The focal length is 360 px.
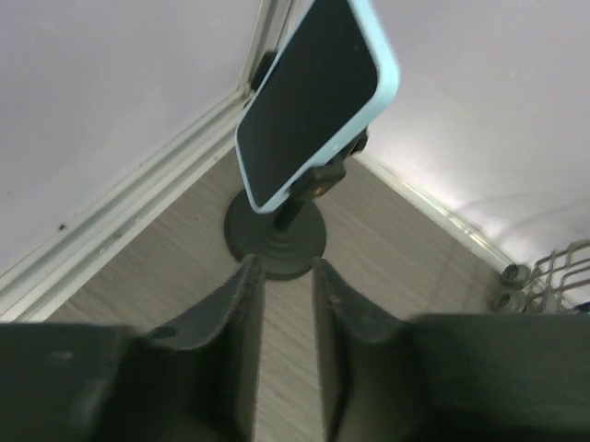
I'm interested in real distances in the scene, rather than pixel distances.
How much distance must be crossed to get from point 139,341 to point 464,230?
51.5 centimetres

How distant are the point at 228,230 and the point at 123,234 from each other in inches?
3.86

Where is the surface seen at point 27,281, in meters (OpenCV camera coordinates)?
(-0.238, 0.052, 0.317)

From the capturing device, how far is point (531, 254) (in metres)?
0.488

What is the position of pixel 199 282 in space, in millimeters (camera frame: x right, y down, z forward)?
(-91, 56, 344)

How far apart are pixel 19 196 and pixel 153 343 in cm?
32.1

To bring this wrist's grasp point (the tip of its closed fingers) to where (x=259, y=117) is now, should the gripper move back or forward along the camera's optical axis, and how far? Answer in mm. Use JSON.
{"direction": "forward", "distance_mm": 110}

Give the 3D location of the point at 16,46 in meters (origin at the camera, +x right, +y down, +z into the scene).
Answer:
(-0.156, -0.099, 0.201)

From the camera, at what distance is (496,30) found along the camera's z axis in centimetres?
33.7

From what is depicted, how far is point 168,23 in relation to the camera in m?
0.294

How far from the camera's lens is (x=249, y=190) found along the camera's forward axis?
27.7 centimetres

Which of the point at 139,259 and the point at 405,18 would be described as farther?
the point at 405,18

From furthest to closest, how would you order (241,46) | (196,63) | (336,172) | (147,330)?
(241,46) → (196,63) → (147,330) → (336,172)

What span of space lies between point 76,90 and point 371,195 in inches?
12.97

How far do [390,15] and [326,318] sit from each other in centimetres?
38.8

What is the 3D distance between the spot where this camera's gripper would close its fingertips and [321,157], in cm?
8.0

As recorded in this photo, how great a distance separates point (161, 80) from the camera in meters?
0.340

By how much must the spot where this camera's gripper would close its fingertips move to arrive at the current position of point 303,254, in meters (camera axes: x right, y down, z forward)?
(0.012, 0.015, 0.231)

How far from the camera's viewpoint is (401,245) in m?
0.440

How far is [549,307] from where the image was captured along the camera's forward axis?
372 millimetres

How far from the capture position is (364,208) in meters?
0.445

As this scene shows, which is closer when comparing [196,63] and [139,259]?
[139,259]

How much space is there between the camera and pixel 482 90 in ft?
1.250

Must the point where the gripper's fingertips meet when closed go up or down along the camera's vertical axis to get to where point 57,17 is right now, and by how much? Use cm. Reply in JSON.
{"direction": "up", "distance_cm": 13.9}

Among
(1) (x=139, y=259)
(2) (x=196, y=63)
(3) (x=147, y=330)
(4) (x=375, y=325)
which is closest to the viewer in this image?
(4) (x=375, y=325)

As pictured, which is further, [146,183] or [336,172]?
[146,183]

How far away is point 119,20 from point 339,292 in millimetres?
255
